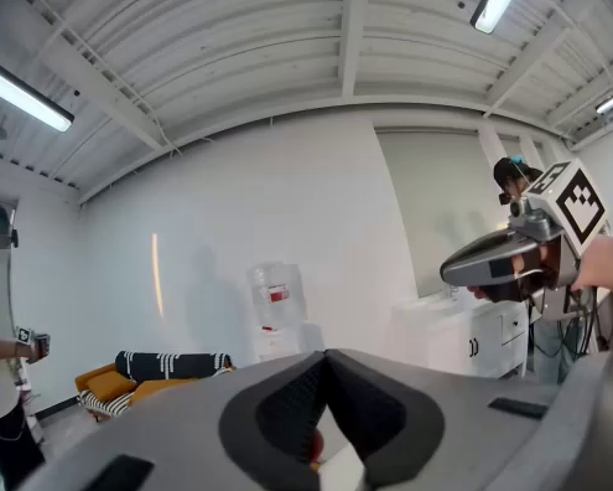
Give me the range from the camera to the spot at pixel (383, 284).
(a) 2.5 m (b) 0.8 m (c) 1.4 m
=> (c)
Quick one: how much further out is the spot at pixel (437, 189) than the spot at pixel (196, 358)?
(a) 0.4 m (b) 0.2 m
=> (b)
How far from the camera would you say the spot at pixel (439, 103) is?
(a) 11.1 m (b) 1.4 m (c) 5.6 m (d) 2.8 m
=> (b)
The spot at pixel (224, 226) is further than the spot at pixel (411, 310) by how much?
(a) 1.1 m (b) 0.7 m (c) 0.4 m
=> (c)
